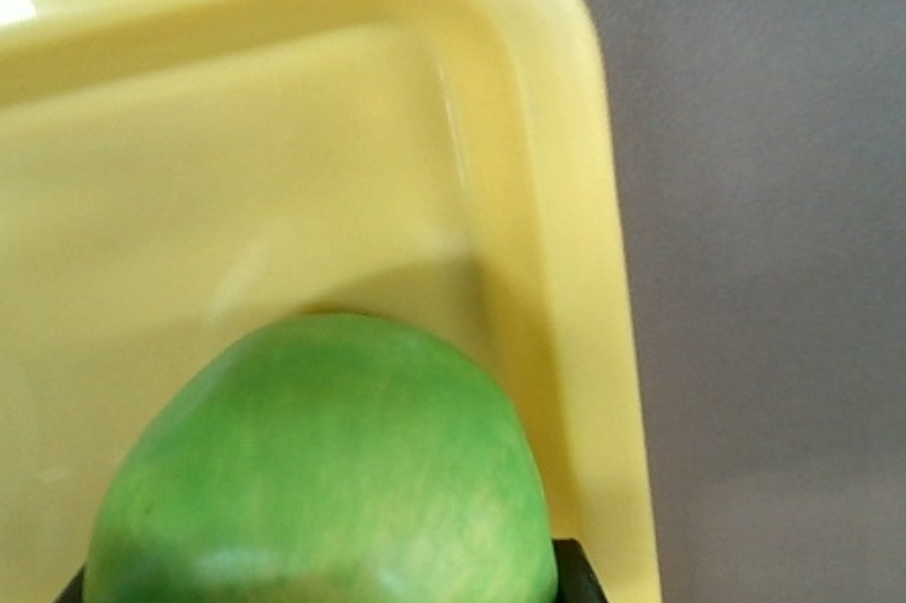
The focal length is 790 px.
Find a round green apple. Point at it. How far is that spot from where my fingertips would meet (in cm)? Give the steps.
Where the fingertips would meet: at (339, 565), depth ≈ 16.4 cm
Round green apple: at (320, 575), depth ≈ 10.7 cm
Ahead = object depth - fingertip depth = 10.7 - 16.4 = -5.7 cm
Right of the fingertips ≈ 0.1 cm
Down from the fingertips ≈ -1.9 cm
Distance = √(ahead² + right² + down²) = √((-5.7)² + 0.1² + (-1.9)²) = 6.0 cm
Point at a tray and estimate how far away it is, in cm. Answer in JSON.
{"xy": [41, 168], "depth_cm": 15.9}
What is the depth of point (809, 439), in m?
0.184
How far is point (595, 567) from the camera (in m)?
0.161
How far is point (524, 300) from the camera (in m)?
0.149
